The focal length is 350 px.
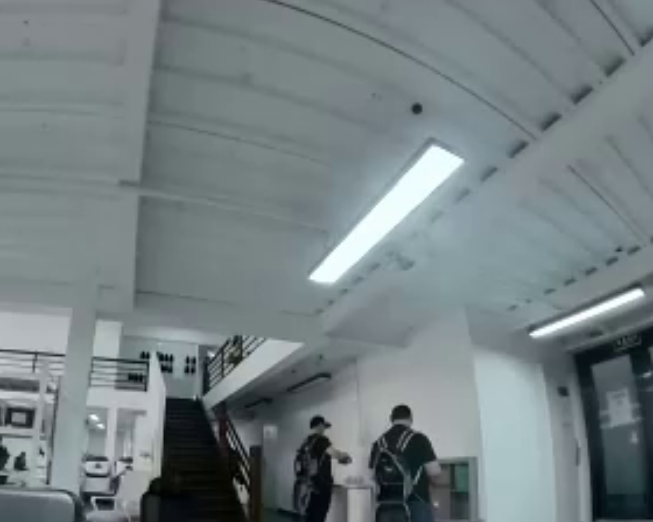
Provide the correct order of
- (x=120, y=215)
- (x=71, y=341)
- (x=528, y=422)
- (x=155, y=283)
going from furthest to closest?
(x=528, y=422), (x=155, y=283), (x=71, y=341), (x=120, y=215)

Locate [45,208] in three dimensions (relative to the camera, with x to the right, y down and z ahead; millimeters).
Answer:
(-1846, -497, 2015)

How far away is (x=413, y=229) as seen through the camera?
2.827 m

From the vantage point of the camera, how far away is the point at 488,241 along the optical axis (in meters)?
3.028

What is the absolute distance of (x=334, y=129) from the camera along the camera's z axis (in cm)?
200.9

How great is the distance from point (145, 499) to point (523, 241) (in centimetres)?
382.3

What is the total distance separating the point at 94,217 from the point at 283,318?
219.3 cm

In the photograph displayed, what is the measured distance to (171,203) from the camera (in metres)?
2.279

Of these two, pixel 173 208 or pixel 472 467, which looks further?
pixel 472 467

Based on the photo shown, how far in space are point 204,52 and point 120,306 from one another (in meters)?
2.386

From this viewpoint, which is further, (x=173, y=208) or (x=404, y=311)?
(x=404, y=311)

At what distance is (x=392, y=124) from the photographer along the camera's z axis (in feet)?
6.633

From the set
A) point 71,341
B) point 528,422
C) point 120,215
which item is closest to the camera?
point 120,215

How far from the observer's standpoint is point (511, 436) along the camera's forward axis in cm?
342.3

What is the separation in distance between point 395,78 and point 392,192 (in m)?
0.550

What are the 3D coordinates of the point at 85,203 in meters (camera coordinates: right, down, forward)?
(-1.545, -0.481, 2.080)

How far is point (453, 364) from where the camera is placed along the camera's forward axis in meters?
3.797

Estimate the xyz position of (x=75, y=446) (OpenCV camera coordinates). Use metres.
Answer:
(-1.983, 1.402, 2.076)

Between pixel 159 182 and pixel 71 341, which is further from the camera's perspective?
pixel 71 341

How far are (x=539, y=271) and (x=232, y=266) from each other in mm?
2880

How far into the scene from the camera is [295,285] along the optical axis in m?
3.408

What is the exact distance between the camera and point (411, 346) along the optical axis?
4.381 metres

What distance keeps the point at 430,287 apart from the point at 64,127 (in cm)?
324.1
